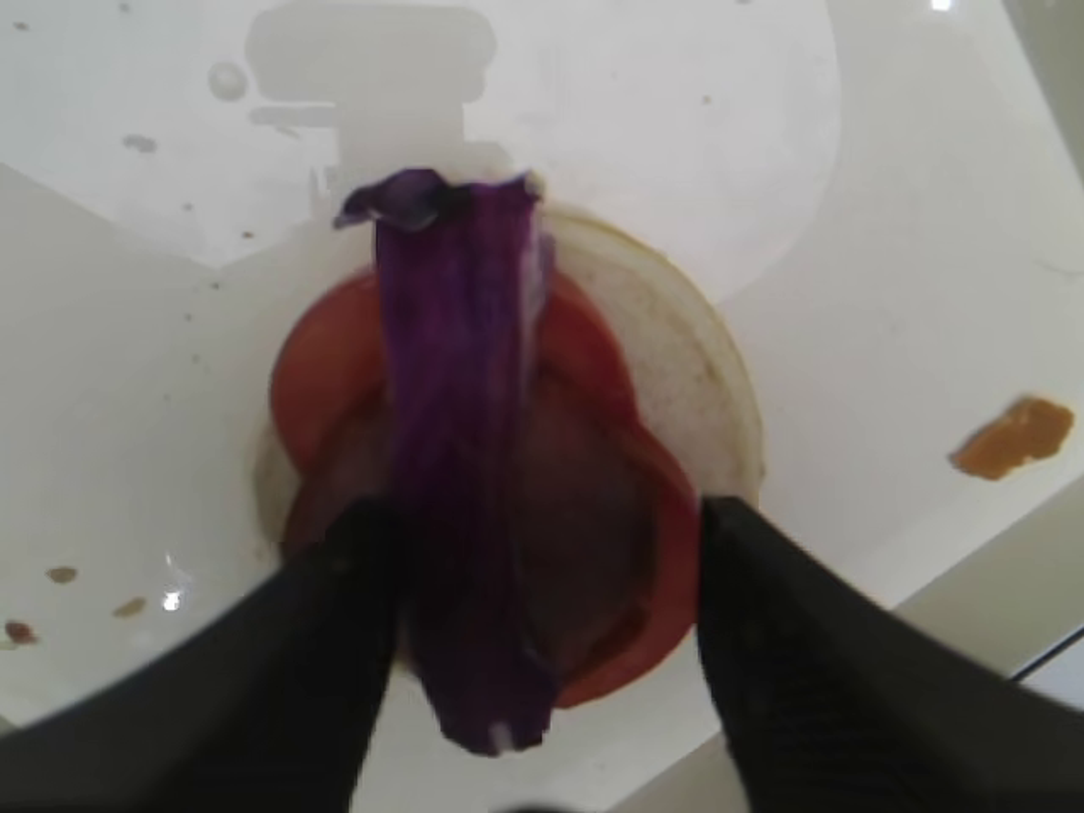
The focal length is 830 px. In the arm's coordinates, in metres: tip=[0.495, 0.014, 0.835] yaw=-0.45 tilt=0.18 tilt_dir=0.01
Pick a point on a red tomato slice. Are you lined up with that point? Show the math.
Red tomato slice: pixel (324, 365)
Going straight down, the gripper lands at: (542, 537)
Error right in the image: about -0.031 m
Error up in the image: about 0.026 m
Image right, in the arm's axes = (cos(yaw), sin(yaw)) = (cos(-0.45), sin(-0.45)) = (0.900, -0.435)
Image up, in the arm's axes = (-sin(yaw), cos(yaw)) = (0.435, 0.900)
Move = error right * image right + error up * image up = -0.031 * (0.900, -0.435) + 0.026 * (0.435, 0.900) = (-0.017, 0.037) m
Target = tip + move = (0.495, 0.014) + (-0.017, 0.037) = (0.478, 0.051) m
Distance to move = sqrt((-0.017)^2 + 0.037^2) = 0.041 m
Lined up (within 0.02 m)? 0.041 >= 0.02, so no
